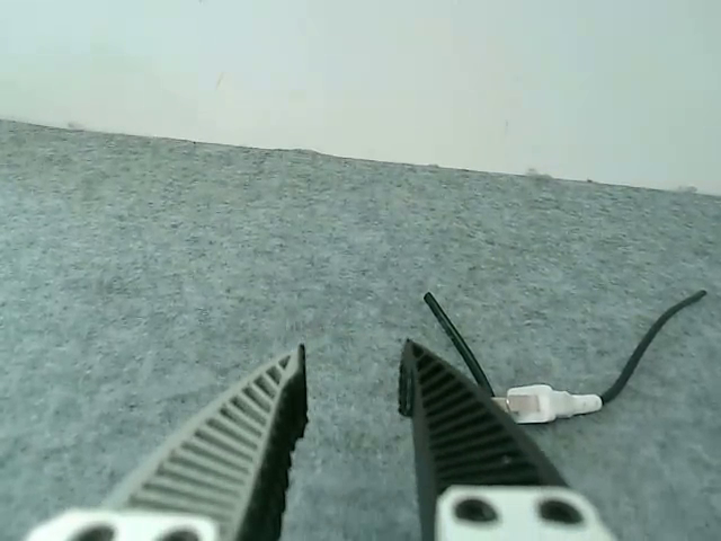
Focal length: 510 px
**Question:** Depth to the surface at <477, 56>, please. Use millimeters. A rough figure will do. Leave out the unit.
**Answer:** 375

**Question:** Tell me if the surface at <469, 260> is farther away than the surface at <257, 319>.
**Answer:** Yes.

**Question:** Estimate the distance that separates the surface at <272, 80> and the surface at <101, 180>. Use millimeters. A rough figure will do. Leave out the unit.
**Answer:** 148

